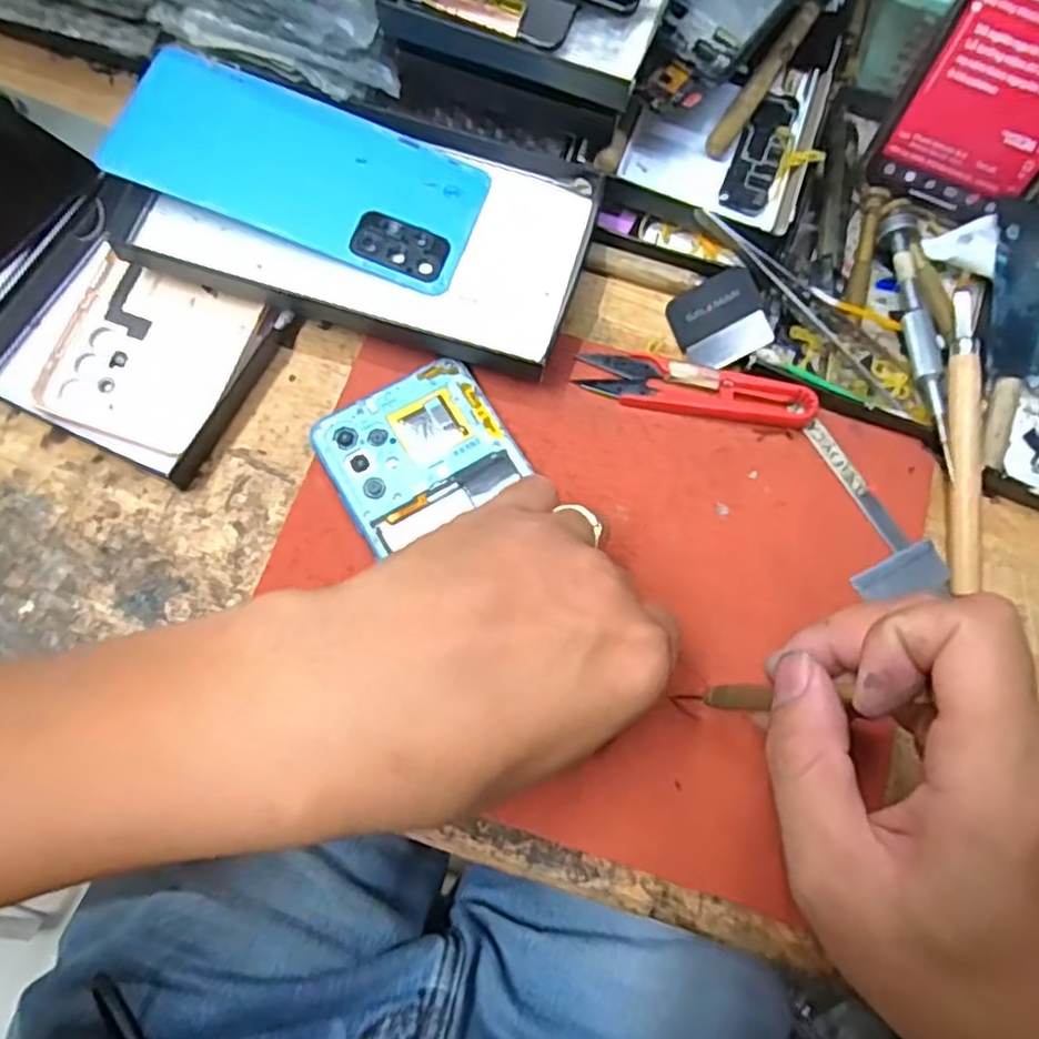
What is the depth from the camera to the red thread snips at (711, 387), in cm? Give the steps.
Edges: (578, 362), (819, 408)
Real size across the view ≈ 10.5 cm
Apparent size = √((819 - 578)² + (408 - 362)²) = 245 px
Focal length ≈ 740 px
Distance from the camera = focal length × real size / apparent size = 740 × 10.5 / 245 = 31.7 cm
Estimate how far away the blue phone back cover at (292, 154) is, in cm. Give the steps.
Edges: (127, 102), (471, 234)
Real size across the view ≈ 15.9 cm
Apparent size = √((471 - 127)² + (234 - 102)²) = 368 px
Distance from the camera = focal length × real size / apparent size = 740 × 15.9 / 368 = 32.0 cm
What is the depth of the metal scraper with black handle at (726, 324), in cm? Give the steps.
Edges: (676, 342), (763, 299)
Real size across the view ≈ 4.3 cm
Apparent size = √((763 - 676)² + (342 - 299)²) = 97 px
Distance from the camera = focal length × real size / apparent size = 740 × 4.3 / 97 = 32.8 cm
